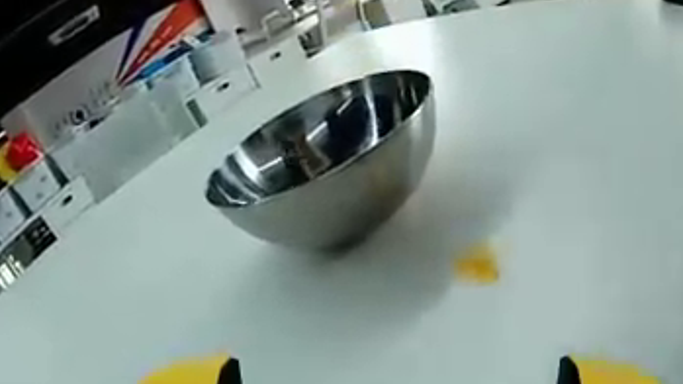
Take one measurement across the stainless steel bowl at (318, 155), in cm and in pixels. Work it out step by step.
True span ≈ 16.0 cm
Edges: (241, 229), (433, 101)
Span in the image = √((433 - 241)² + (229 - 101)²) = 231 px
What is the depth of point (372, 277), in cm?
28.9
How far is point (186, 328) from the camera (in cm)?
31.0
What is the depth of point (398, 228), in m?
0.33
